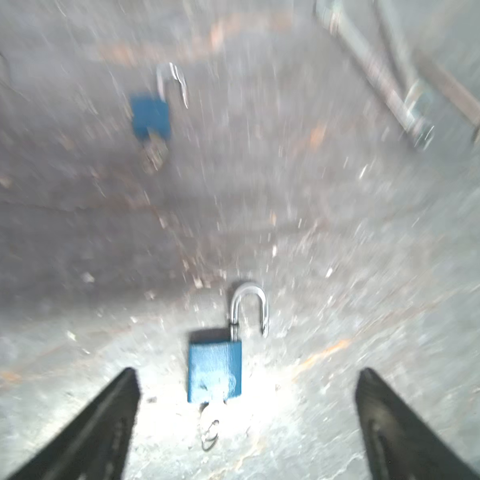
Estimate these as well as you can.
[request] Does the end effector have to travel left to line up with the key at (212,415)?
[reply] Yes.
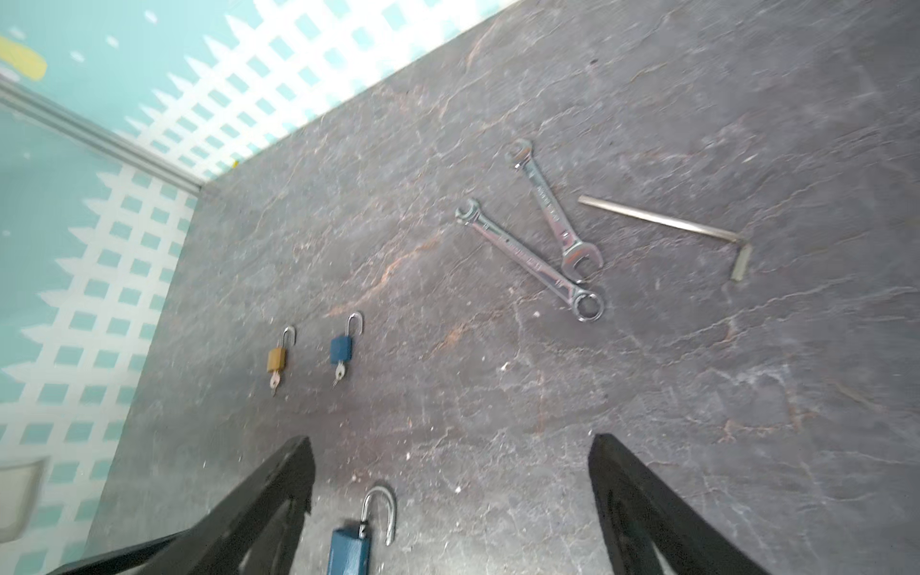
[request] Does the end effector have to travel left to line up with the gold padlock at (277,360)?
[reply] Yes.
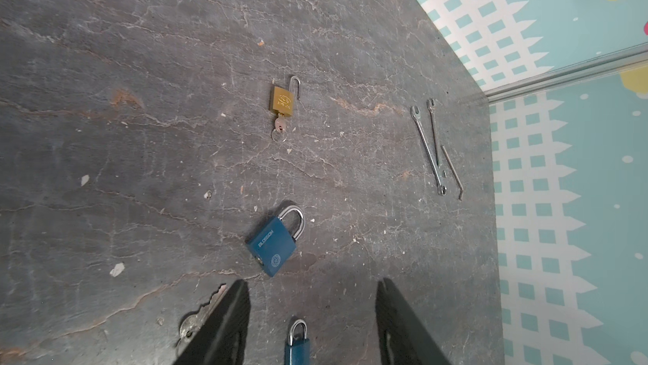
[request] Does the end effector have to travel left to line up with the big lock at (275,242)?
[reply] Yes.
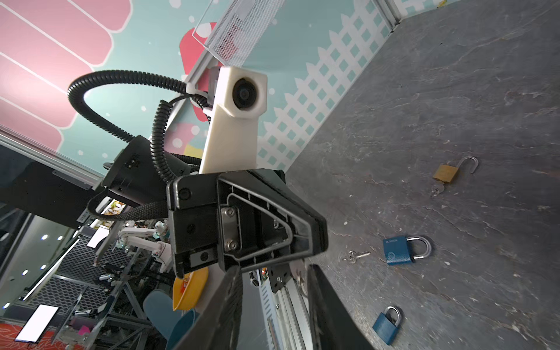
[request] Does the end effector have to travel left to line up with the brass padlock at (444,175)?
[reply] No.
